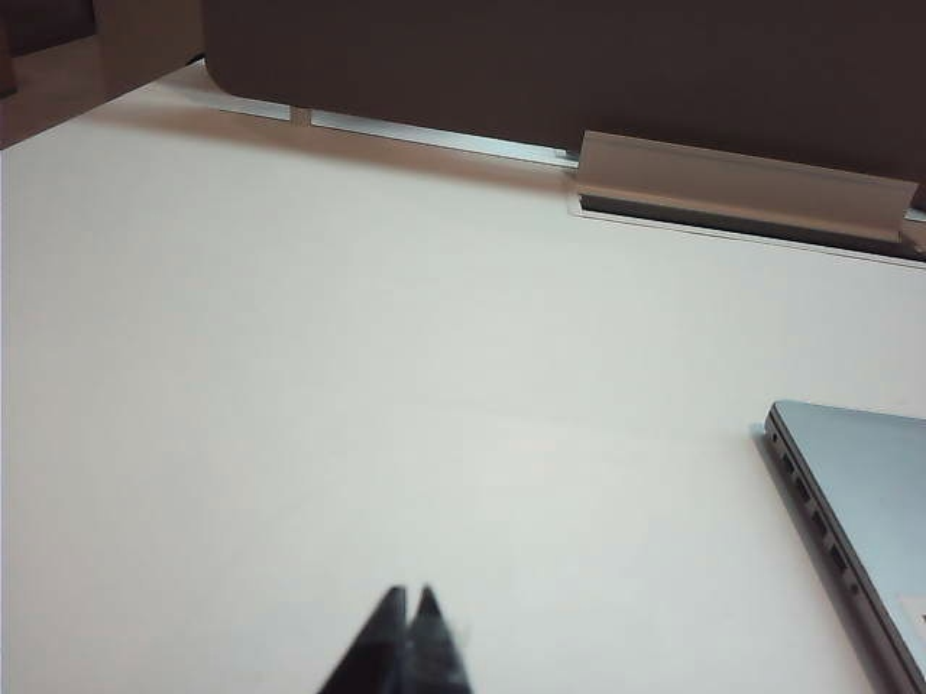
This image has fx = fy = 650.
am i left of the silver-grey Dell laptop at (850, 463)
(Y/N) Y
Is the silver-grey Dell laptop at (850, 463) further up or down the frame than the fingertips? up
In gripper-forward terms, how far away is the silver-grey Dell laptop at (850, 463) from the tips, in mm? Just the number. 200
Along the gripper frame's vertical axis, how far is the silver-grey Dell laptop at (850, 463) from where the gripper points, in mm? down: 132
